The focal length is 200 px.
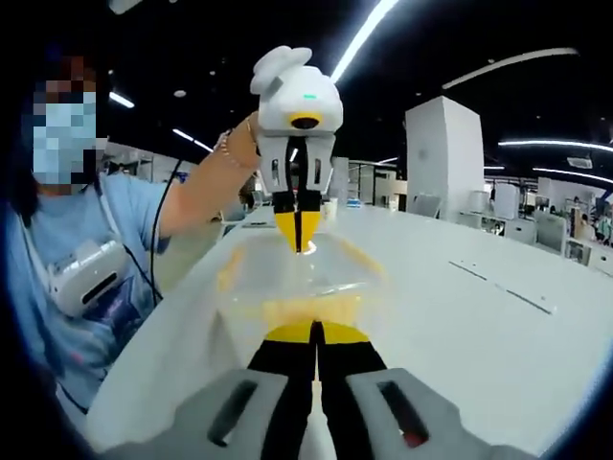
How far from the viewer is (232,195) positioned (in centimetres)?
31.9

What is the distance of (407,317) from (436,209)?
1649 mm

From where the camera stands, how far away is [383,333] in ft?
0.634

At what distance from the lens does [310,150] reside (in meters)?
0.203

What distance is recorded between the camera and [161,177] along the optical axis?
3832 millimetres

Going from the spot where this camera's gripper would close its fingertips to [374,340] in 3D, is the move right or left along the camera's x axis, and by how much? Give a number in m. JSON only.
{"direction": "right", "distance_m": 0.048}

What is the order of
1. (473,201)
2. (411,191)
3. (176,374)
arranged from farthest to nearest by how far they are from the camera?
(411,191) > (473,201) > (176,374)

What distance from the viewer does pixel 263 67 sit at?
112mm

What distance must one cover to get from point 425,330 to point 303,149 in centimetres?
24.7

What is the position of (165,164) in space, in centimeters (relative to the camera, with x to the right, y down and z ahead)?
(-400.9, -181.7, 394.6)

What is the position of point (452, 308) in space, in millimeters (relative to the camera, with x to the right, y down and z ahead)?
(189, 105, 224)

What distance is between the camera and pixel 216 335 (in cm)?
17.7

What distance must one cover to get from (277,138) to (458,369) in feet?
0.949

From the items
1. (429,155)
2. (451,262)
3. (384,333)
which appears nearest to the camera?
(384,333)

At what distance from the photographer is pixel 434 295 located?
265mm

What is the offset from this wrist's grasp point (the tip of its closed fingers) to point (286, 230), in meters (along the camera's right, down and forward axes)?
(-0.044, -0.059, 0.086)

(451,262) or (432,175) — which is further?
(432,175)

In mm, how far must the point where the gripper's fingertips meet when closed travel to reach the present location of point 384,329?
111

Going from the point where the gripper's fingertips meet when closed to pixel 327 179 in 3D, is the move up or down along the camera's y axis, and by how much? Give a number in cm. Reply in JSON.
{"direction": "up", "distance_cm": 11.4}

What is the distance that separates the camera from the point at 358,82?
2.658 m

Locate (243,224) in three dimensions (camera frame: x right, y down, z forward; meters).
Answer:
(-0.311, -0.037, 0.809)

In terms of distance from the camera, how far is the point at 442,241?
599mm

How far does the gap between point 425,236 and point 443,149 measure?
2602 millimetres

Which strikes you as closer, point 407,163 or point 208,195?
point 208,195

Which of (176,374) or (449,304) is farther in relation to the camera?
(449,304)

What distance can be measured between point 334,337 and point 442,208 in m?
3.167

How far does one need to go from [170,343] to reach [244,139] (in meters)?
0.266
